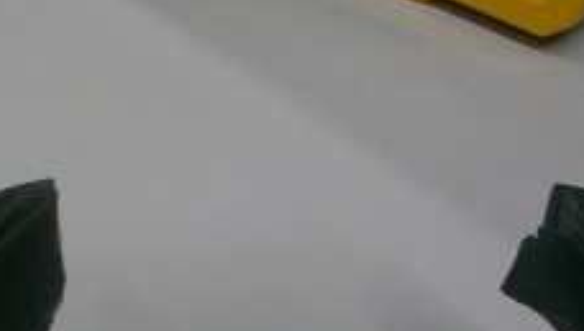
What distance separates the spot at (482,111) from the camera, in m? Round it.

~0.25 meters

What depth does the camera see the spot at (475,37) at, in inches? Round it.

~12 inches

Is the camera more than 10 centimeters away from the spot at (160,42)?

yes

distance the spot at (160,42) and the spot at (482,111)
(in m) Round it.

~0.15 meters

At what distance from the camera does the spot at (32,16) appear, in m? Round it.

~0.27 meters

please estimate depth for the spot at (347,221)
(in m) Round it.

~0.19 meters

